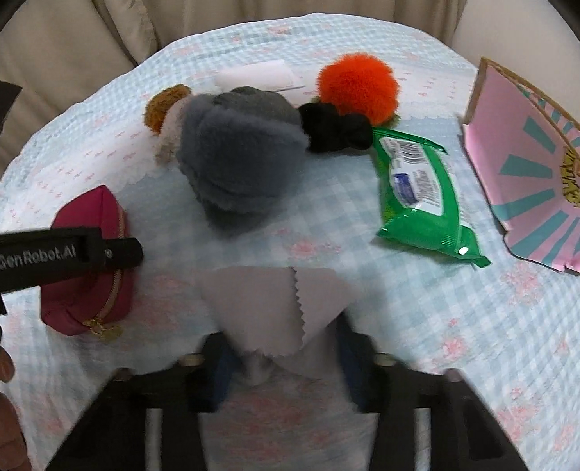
Give me the range from the camera to the orange pom-pom.
Around 151 mm.
what is distance of the spot at pixel (225, 429) to the camera
Around 90 mm.
Where in the image do you see the black scrunchie, and how far from the camera (in mm)?
(335, 131), 156 mm
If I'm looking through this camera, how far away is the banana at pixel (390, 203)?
Banana not found.
From the camera's point of view, is the spot at pixel (156, 184) or the spot at pixel (335, 265) farther away?
The spot at pixel (156, 184).
Give a pixel on a grey cleaning cloth, and its distance along the optical axis in mm.
(273, 299), 113 mm
